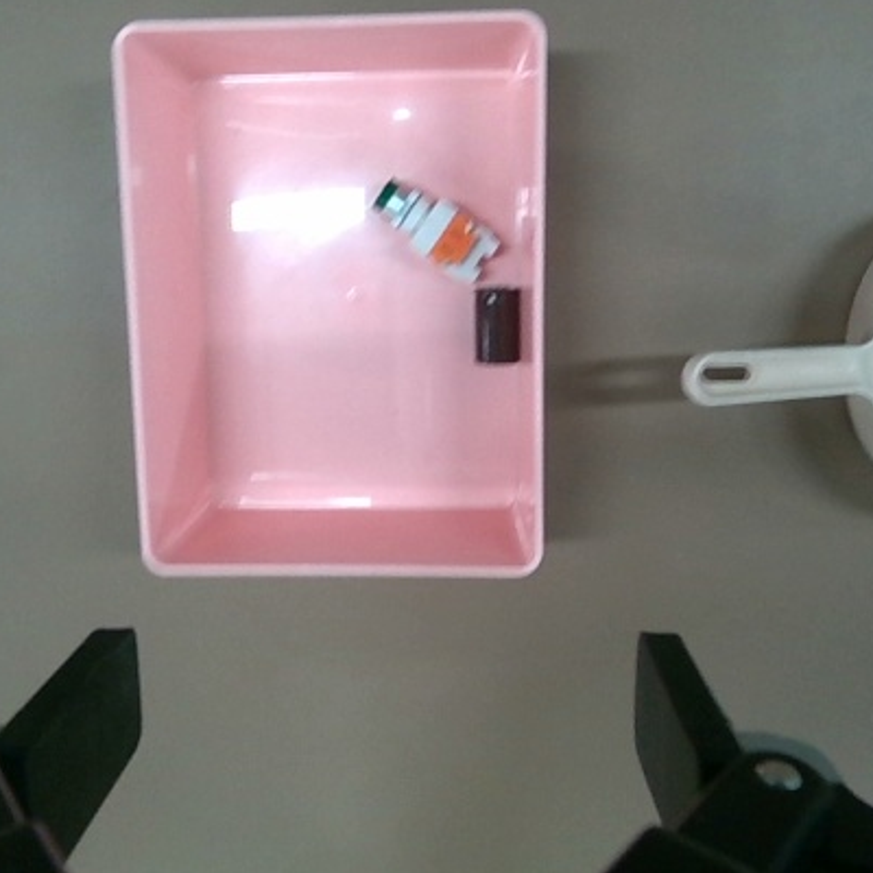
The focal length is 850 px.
Locate the dark maroon cylinder and estimate the distance from the camera (mm).
<496, 324>, 555 millimeters
Point to the white-and-green component, then give the depth in mm.
<435, 230>, 562 millimeters
